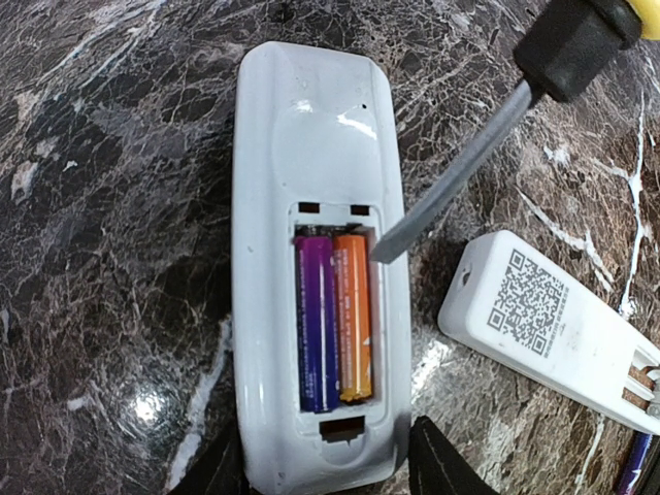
A robot must reject the incorrect claim about distance to the camera. Which does it reject: the purple battery seen at (317, 325) is nearer or the screwdriver seen at (575, 36) is nearer?
the purple battery is nearer
If an outpainting tool extended the scene outward past the purple battery seen at (317, 325), away from the screwdriver seen at (575, 36), which border would grow, left or right?
left
If you sort the screwdriver seen at (575, 36) and the purple battery seen at (317, 325) by x ascending, which is at index 0, the screwdriver seen at (575, 36) or the purple battery seen at (317, 325)?
the purple battery
